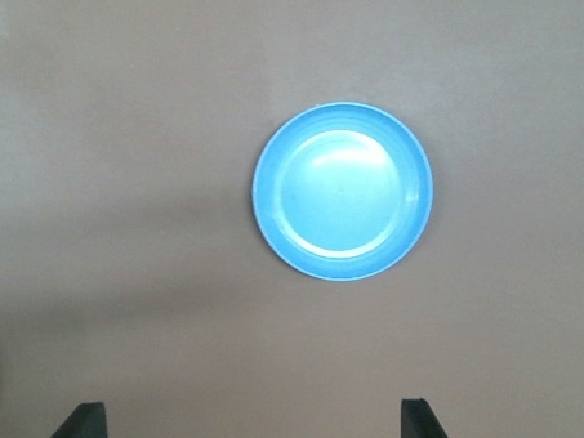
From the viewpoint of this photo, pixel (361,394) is 60.5cm away.
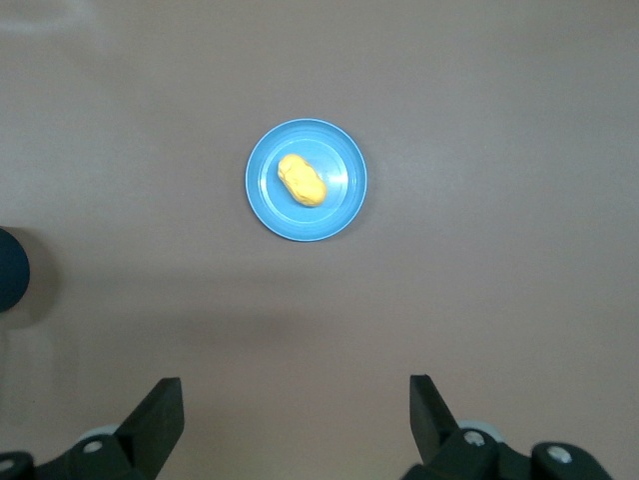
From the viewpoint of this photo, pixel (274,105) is 64.0cm away.
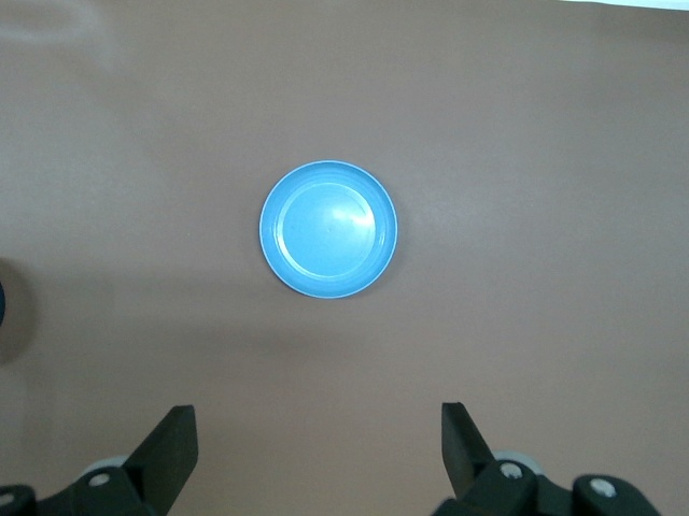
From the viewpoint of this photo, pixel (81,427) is 63.9cm away.
